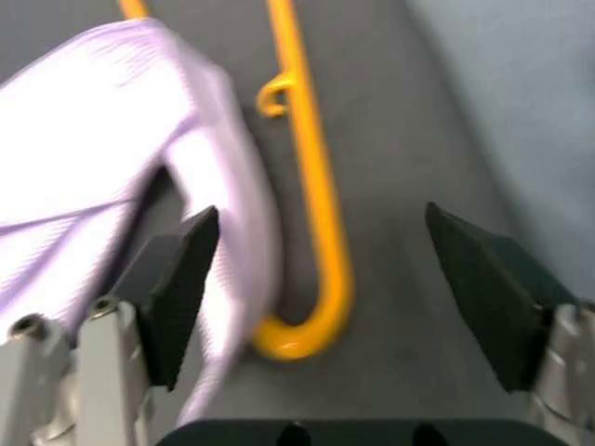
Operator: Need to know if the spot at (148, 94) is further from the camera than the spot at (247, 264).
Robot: yes
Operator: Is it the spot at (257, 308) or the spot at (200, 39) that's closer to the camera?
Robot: the spot at (257, 308)
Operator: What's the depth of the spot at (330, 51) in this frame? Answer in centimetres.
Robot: 20.2 centimetres
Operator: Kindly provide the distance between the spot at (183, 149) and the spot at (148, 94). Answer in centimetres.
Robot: 3.5 centimetres
